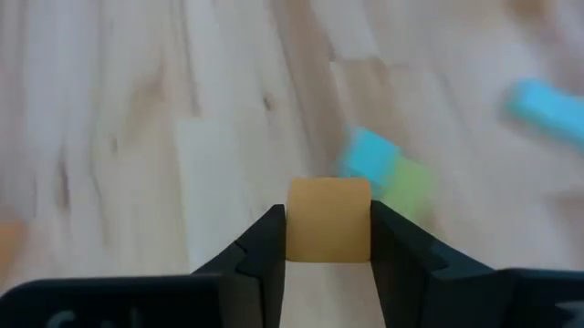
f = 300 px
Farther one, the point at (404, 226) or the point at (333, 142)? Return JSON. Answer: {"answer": "point at (333, 142)"}
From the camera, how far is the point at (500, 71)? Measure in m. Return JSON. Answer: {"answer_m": 0.261}
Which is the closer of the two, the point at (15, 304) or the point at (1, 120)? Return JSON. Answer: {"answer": "point at (15, 304)"}
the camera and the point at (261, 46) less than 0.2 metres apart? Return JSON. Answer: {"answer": false}
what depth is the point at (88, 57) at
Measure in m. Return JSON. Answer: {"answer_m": 0.241}
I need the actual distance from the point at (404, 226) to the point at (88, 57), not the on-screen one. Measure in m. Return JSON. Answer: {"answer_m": 0.277}
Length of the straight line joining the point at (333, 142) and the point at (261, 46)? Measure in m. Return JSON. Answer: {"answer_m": 0.107}
